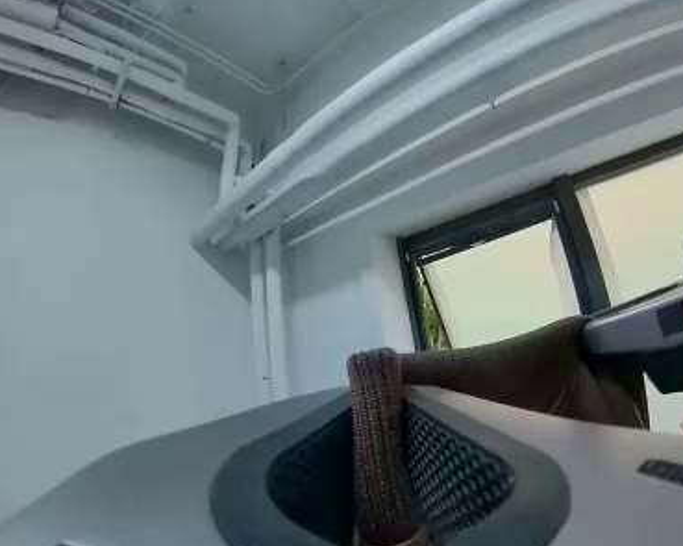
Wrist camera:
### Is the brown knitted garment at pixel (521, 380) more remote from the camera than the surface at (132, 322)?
No.

